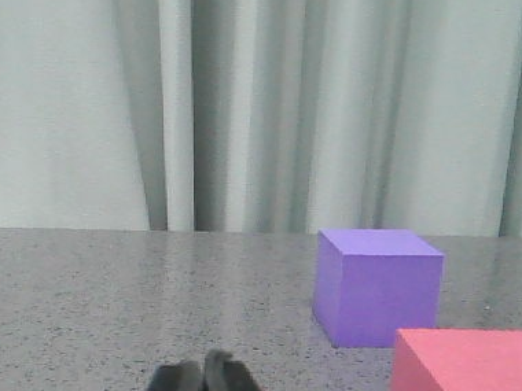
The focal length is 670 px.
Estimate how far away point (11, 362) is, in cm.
38.0
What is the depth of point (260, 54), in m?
0.62
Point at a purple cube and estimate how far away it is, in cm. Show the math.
Location: (379, 275)
Edges: (315, 288), (438, 288)
Span in the image = 438 - 315 = 123 px
Actual span: about 7.9 cm
Depth = focal length * actual span / span in the image = 670 * 7.9 / 123 = 43.0 cm
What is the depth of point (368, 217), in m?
0.71
